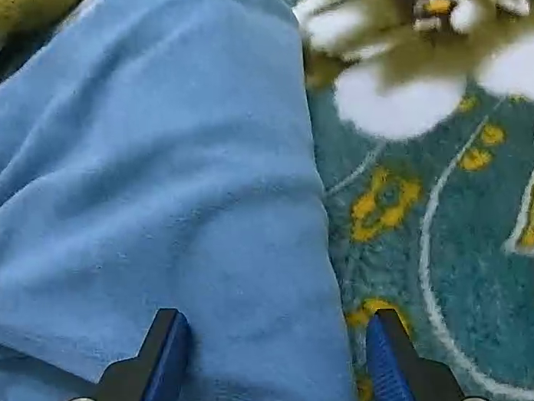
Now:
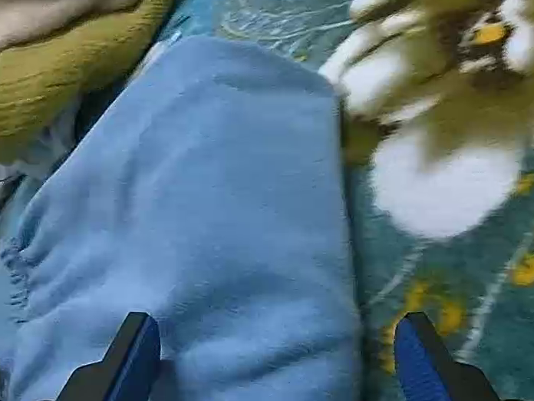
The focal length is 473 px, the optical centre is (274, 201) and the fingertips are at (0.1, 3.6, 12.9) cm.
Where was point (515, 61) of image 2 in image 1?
[459, 24]
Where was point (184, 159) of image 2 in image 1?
[176, 48]
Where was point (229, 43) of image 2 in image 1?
out of view
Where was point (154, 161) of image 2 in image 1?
[143, 48]
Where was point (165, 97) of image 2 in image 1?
out of view
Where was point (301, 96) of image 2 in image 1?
[280, 21]
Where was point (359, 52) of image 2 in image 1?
[321, 6]
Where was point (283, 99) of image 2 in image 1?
[267, 18]
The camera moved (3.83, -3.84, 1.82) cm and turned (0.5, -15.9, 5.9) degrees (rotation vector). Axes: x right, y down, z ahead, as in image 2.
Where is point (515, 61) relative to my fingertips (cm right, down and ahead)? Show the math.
Same point in image 1: (459, 24)
Lens distortion: noticeable, but triangulation still works here
With the camera's turn undone = (459, 24) rotated by (-0.5, 15.9, -5.9) degrees = (608, -28)
Parallax in x = 608 - 515 = 93 px
Pixels from centre = 608 - 274 = 334 px
Depth = (focal length · move right - pixels from centre · move ahead) / parallax = (473 · 3.83 - 334 · 1.82) / 93 = (1811.59 - 607.88) / 93 = 1203.71 / 93 = 12.9 cm
Right of the camera ≈ 7.5 cm
Down from the camera ≈ -4.4 cm
Offset = (right, down, depth) - fingertips = (7.5, -4.4, 12.9) - (0.1, 3.6, 12.9) = (7.4, -8.0, 0.0) cm
Would closing now pinch that exact spot? no
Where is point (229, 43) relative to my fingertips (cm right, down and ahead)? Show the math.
Same point in image 1: out of view, so can't triangulate
Depth ≈ 16.3 cm
Right of the camera ≈ -1.6 cm
Down from the camera ≈ -5.7 cm
Offset = (right, down, depth) - fingertips = (-1.6, -5.7, 16.3) - (0.1, 3.6, 12.9) = (-1.7, -9.3, 3.4) cm
Would closing now pinch that exact spot? no
